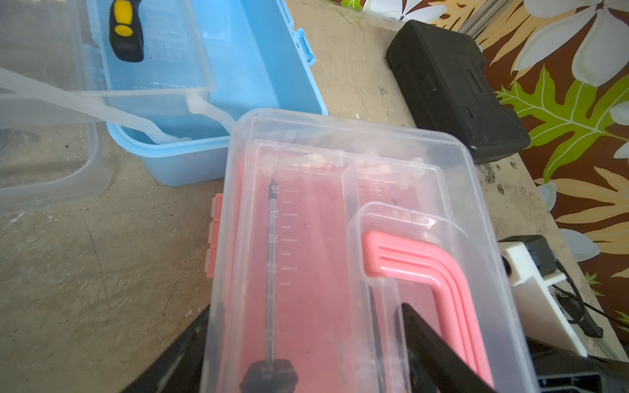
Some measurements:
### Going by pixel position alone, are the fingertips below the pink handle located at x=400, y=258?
yes

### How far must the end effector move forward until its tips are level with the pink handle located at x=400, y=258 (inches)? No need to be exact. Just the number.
1

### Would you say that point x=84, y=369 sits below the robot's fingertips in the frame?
yes

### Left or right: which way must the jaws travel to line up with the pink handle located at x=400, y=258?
right

